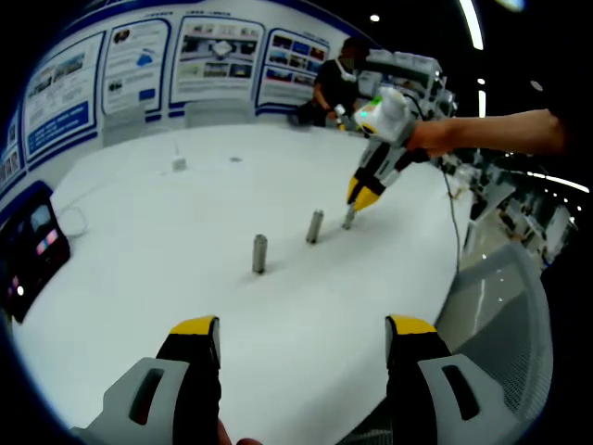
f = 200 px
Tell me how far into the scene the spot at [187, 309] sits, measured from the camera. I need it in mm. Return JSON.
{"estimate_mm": 180}
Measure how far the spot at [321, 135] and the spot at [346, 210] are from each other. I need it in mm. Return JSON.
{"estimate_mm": 825}
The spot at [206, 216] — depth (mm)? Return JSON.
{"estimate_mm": 308}
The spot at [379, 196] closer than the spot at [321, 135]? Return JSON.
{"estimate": true}
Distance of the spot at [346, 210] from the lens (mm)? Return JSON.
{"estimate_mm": 408}
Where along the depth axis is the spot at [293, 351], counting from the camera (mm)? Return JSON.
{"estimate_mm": 171}
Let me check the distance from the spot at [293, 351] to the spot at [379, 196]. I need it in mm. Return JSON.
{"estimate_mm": 251}
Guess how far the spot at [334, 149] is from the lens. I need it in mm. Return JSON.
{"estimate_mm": 827}
